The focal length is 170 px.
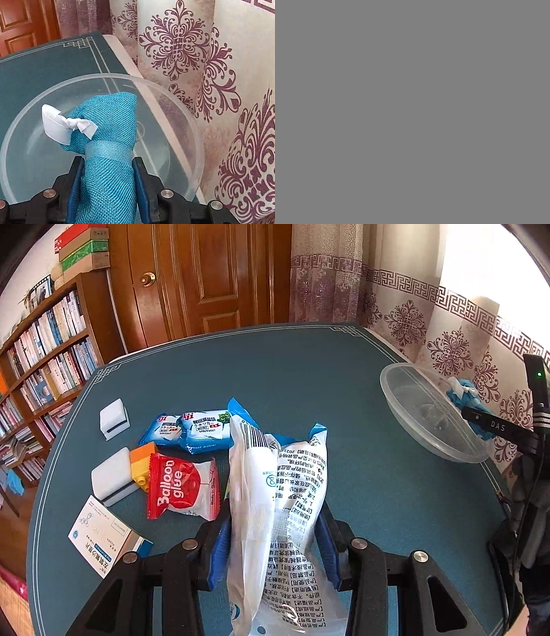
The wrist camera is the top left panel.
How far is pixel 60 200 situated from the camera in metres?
0.067

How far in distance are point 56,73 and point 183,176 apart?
0.297m

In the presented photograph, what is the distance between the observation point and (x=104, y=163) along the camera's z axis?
0.098 meters

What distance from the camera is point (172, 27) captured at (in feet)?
0.791

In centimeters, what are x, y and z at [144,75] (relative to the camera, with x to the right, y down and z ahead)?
(1.4, -6.8, 31.4)

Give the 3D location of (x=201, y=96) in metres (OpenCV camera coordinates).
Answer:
(0.080, -0.019, 0.202)

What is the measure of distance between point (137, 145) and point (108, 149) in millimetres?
101

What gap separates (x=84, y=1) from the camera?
0.411 metres

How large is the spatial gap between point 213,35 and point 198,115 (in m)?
0.102

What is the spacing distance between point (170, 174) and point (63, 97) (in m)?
0.176

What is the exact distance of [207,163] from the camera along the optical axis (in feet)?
0.624

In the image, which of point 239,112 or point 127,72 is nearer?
point 239,112

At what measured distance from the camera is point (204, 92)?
19.3 cm

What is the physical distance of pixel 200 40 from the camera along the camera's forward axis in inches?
10.16

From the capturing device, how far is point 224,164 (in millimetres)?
140

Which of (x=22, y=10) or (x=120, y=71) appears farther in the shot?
(x=22, y=10)

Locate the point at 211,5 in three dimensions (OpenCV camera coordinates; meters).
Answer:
(0.122, -0.161, 0.206)

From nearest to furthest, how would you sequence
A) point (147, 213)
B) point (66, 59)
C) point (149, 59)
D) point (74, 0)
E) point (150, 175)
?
1. point (147, 213)
2. point (150, 175)
3. point (149, 59)
4. point (66, 59)
5. point (74, 0)

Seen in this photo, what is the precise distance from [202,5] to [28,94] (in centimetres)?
33.7

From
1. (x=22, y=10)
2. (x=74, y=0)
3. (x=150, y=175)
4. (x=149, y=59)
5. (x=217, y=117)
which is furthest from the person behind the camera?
(x=22, y=10)

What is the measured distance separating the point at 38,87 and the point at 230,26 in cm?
31.4

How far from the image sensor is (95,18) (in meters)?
0.446

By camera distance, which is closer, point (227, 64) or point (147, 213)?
point (147, 213)
